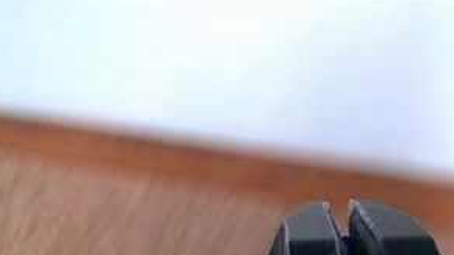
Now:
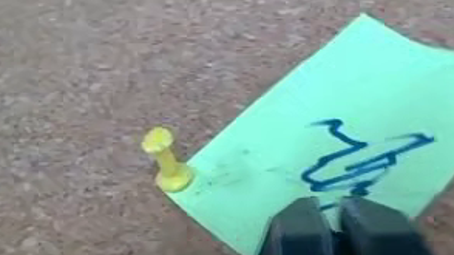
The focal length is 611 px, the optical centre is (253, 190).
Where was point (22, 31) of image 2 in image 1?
out of view
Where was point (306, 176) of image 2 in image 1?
out of view
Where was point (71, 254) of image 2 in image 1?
out of view
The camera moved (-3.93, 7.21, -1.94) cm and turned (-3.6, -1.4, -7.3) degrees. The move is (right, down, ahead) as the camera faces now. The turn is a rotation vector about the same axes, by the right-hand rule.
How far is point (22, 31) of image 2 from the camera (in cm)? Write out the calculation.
Match in image 1: out of view, so can't triangulate
Depth by eye ≈ 17.4 cm
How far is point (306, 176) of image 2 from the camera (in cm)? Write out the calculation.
Match in image 1: out of view, so can't triangulate
Depth by eye ≈ 12.8 cm
